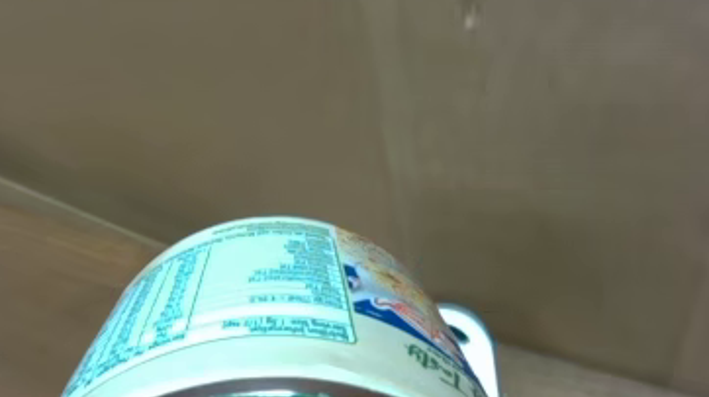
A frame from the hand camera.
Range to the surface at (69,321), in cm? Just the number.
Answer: 46.9
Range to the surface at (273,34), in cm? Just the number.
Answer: 29.8
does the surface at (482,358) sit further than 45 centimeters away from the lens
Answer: no
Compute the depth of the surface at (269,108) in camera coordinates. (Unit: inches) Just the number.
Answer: 13.5
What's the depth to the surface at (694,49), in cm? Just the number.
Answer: 22.1
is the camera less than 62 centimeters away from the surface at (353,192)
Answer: yes
